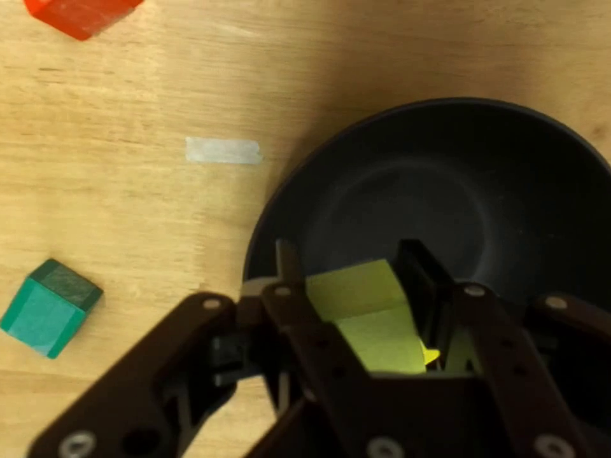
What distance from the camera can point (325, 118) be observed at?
25.0cm

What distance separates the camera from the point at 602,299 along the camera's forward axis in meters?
0.224

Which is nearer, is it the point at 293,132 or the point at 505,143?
the point at 505,143

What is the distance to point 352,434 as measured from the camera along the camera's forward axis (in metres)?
0.071

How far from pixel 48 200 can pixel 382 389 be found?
24.4 centimetres

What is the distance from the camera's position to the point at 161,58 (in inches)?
9.35

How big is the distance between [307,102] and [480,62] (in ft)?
0.292

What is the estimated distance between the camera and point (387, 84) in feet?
0.805

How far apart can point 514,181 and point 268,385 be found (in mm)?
178

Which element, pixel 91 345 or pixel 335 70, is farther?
pixel 91 345

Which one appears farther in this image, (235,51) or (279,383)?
(235,51)

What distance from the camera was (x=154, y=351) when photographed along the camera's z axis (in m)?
0.097

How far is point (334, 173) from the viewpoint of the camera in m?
0.238

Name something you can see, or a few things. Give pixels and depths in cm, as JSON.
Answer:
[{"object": "yellow-green block", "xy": [380, 317], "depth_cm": 13.5}]

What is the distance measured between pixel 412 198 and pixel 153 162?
5.70 inches

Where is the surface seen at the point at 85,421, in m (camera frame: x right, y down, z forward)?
(-0.038, 0.033, 0.078)

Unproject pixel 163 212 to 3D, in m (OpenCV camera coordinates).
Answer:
(-0.082, -0.009, 0.264)

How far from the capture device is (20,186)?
256 millimetres
